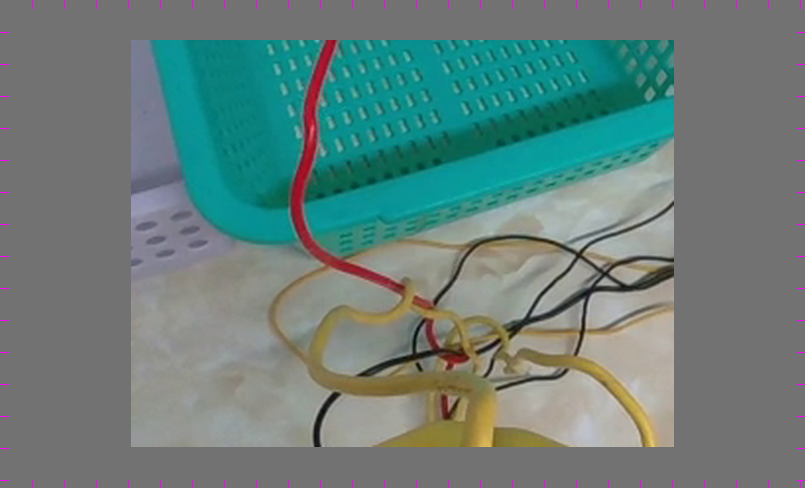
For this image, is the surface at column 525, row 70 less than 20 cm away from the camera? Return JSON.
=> {"answer": false}
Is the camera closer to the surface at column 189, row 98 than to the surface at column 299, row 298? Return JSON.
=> {"answer": true}
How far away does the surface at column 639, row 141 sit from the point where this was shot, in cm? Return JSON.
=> {"answer_cm": 29.4}
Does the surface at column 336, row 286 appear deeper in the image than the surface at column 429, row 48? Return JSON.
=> {"answer": false}
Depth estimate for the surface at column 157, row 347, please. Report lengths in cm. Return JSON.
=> {"answer_cm": 36.8}
